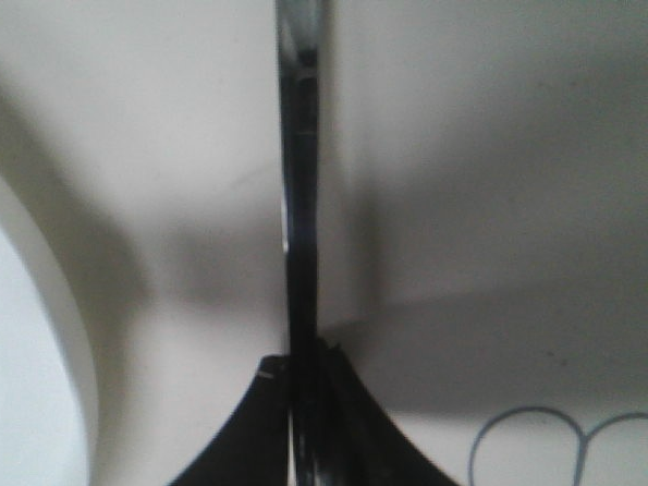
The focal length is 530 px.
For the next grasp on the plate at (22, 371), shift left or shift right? Should be left.
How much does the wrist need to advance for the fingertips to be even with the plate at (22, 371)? Around 2.5 centimeters to go.
